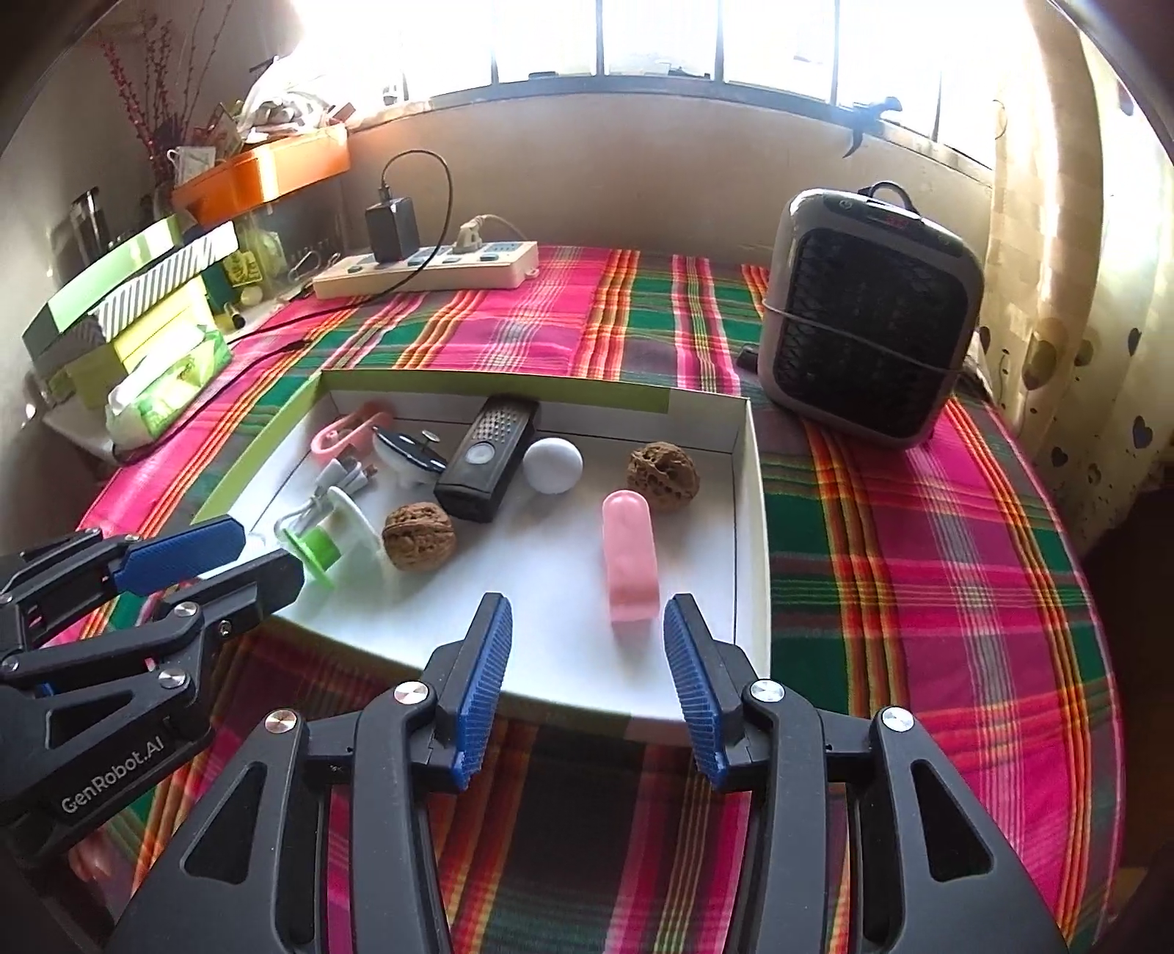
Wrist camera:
- With x increasing to the right across the image, is the x-coordinate of the grey fan heater less than that of the pink clip?
- no
- Does nudging the pink clip on its left side, as the camera sees it, move it closer or farther, relative to the grey fan heater?
- closer
